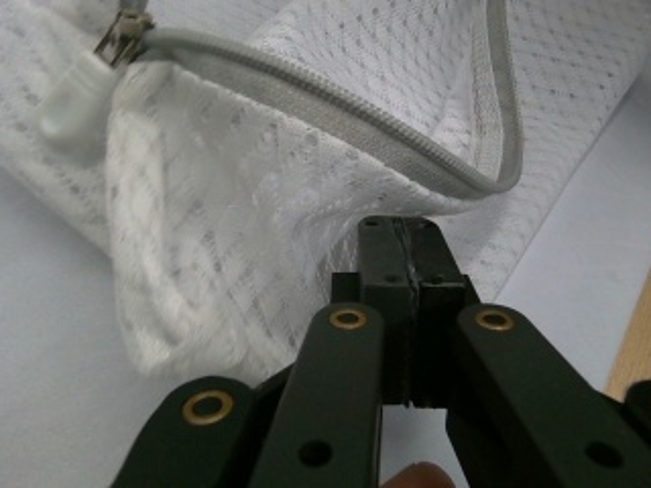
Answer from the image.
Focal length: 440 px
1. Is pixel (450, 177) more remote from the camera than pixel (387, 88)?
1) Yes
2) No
2
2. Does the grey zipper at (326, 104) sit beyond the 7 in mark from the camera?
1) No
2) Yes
1
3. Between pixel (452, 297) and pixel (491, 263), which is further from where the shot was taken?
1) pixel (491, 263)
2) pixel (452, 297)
1
